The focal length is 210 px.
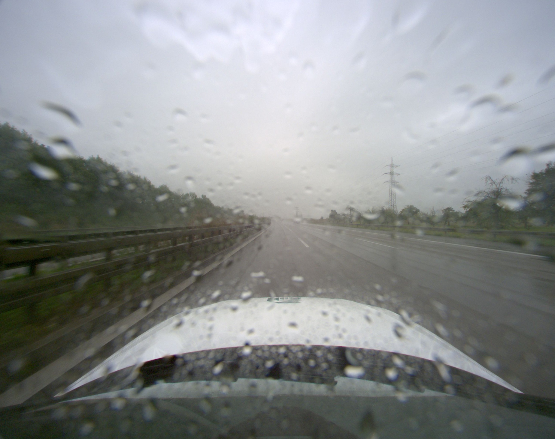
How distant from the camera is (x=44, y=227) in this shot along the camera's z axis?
23085mm

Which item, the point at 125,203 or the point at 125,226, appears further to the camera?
the point at 125,203

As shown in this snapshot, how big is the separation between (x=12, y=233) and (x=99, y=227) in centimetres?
1256

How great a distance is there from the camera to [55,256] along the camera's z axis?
3144mm

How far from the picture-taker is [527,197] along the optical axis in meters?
24.0

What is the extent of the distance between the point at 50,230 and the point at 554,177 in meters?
54.3

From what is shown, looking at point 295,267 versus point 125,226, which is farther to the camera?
point 125,226

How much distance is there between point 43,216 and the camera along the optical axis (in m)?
24.2

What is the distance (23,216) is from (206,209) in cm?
2583

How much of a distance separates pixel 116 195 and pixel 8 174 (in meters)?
17.5

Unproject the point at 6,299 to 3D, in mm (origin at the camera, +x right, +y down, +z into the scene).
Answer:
(-3281, 949, 2476)

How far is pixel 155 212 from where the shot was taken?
47.1m

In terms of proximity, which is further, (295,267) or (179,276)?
(295,267)

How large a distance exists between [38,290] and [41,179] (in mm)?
35172

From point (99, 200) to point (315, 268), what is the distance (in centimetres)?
4339

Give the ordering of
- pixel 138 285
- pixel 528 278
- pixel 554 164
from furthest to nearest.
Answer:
pixel 554 164, pixel 528 278, pixel 138 285

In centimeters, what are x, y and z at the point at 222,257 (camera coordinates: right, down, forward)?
(-251, 163, 883)

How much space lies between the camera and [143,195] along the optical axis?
4194 cm

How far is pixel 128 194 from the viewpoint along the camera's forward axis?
127 feet

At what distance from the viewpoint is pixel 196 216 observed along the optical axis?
1161 centimetres

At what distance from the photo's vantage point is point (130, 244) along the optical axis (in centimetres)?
475

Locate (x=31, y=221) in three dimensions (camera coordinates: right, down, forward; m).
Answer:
(-27.26, 0.40, 22.68)

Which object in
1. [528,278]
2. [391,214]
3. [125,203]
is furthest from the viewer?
[391,214]
